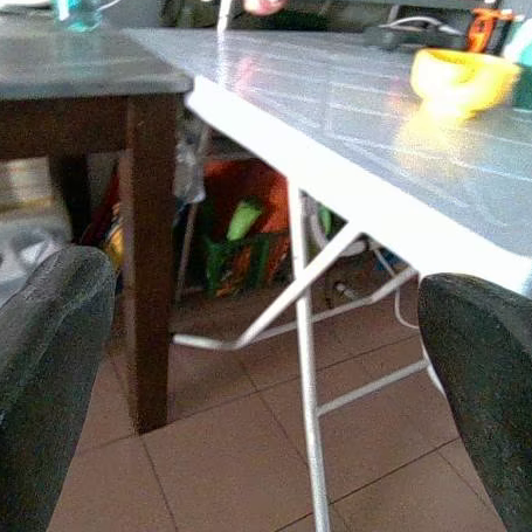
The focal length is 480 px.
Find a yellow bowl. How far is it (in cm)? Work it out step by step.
Location: (456, 82)
Edges: (411, 80), (507, 93)
Size in pixels = sqrt((507 - 411)^2 + (93 - 80)^2) = 97 px
Physical size ≈ 9.3 cm
Depth = focal length * physical size / size in pixels = 480 * 9.3 / 97 = 46.0 cm
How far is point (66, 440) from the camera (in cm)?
7.6
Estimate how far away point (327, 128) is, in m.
0.411
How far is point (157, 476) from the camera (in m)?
0.875
